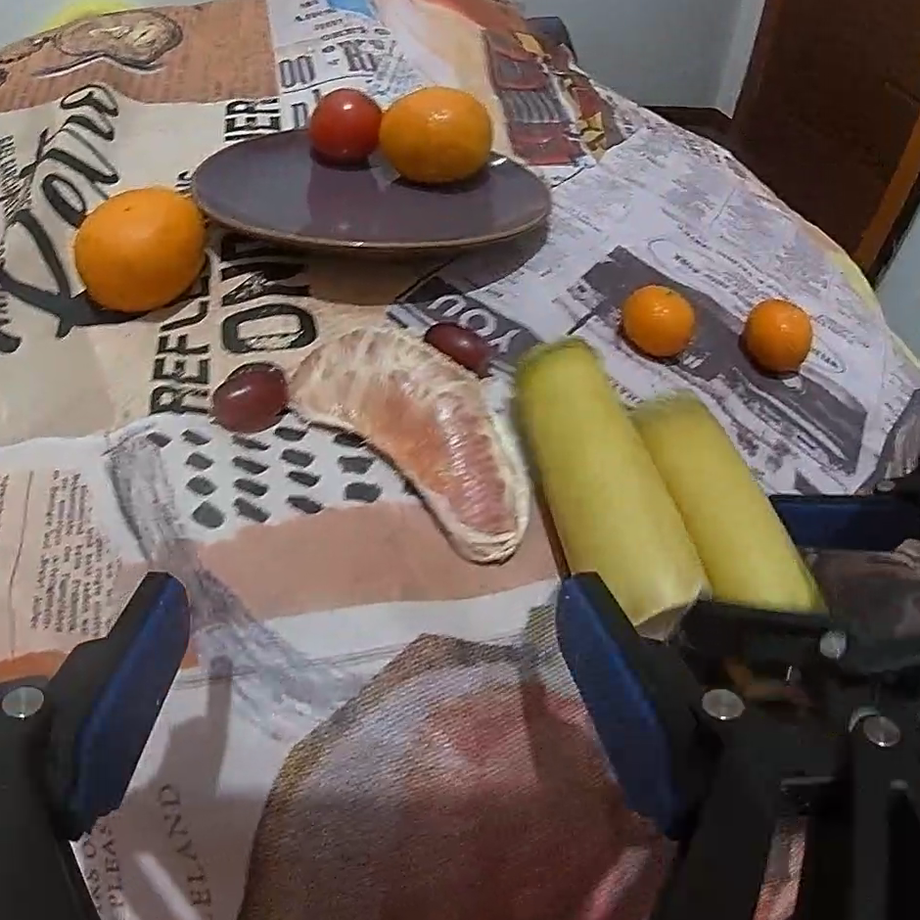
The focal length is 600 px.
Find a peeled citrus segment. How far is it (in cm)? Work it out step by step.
Location: (423, 439)
Endpoints: (397, 469), (476, 378)
Span in pixels = sqrt((476 - 397)^2 + (469 - 378)^2) = 121 px
Real span: about 4.2 cm
Depth = focal length * real span / span in pixels = 600 * 4.2 / 121 = 20.8 cm
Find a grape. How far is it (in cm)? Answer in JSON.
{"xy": [251, 397], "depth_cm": 21.6}
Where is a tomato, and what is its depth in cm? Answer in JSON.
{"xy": [346, 126], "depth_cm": 33.0}
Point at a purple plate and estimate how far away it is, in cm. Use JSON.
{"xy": [344, 209], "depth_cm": 31.0}
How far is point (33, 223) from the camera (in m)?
0.28
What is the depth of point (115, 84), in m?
0.40
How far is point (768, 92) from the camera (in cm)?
156.1
